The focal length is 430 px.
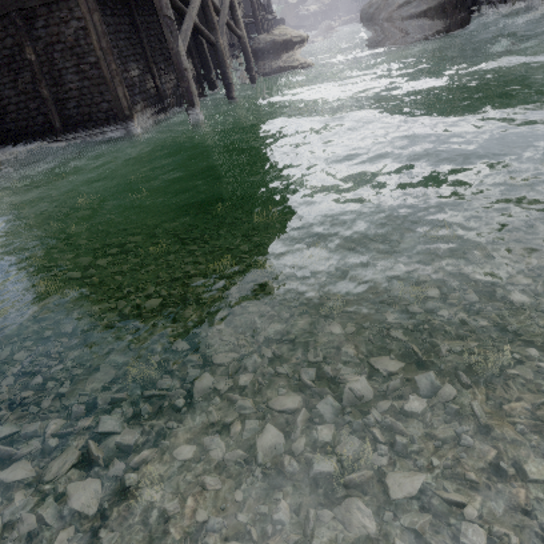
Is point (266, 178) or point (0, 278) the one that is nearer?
point (0, 278)

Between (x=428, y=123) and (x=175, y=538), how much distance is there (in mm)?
9207

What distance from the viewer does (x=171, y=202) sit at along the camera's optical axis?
805 centimetres

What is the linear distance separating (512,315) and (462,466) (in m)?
1.64

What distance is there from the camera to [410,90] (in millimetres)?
12670

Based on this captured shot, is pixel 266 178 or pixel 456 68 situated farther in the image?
pixel 456 68

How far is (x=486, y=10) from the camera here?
2291cm

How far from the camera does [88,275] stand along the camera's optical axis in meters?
5.97

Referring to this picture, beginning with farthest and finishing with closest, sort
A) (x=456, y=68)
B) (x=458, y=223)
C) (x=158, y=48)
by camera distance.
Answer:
(x=158, y=48) → (x=456, y=68) → (x=458, y=223)

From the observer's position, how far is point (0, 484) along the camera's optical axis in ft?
11.1

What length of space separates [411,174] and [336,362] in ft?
14.7

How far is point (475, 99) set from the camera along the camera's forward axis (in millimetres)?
10267

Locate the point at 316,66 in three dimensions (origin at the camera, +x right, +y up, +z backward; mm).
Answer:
(2340, 10815, -21411)

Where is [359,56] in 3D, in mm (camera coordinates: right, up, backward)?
(4536, 11222, -21244)

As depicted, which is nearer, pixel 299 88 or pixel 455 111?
pixel 455 111

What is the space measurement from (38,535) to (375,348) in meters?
2.84

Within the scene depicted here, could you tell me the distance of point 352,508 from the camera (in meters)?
2.75

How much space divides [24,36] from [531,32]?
57.9ft

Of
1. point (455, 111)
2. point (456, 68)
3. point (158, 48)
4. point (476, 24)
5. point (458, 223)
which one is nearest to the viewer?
point (458, 223)

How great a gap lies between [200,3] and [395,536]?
18331 mm

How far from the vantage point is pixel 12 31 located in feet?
42.2

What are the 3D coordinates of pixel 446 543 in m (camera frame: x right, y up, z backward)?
(0.97, -1.49, -2.53)

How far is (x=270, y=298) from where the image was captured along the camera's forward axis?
15.8ft
